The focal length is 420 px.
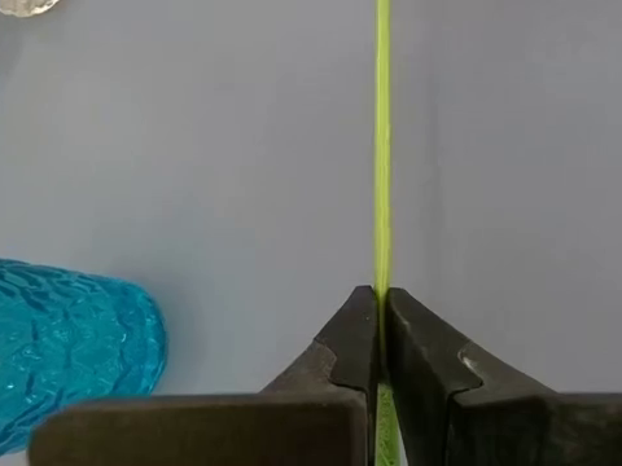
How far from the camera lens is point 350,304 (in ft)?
0.308

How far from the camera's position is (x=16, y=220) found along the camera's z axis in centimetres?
21.6

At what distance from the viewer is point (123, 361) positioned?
0.515ft

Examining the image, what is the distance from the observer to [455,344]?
72 mm

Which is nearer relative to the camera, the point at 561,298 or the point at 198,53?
the point at 561,298

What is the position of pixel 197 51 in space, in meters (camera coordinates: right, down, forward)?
(-0.057, -0.092, 0.217)

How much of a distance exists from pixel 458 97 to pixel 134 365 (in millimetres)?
173

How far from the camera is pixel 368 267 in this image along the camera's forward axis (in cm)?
17.5

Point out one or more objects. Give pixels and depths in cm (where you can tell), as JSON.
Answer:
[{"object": "thin green stem", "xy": [381, 144], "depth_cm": 18.3}, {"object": "blue glass", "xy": [40, 343]}]

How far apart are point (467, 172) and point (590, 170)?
0.050m

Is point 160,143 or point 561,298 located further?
point 160,143

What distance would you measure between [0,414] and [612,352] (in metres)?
0.198

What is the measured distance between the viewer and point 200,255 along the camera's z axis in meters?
0.192

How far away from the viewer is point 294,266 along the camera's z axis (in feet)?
0.596

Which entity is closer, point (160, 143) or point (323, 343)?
point (323, 343)

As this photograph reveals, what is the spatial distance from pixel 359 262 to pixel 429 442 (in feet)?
0.369

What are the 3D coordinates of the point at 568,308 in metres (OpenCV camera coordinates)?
(0.100, 0.029, 0.155)

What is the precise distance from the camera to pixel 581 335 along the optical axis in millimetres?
152
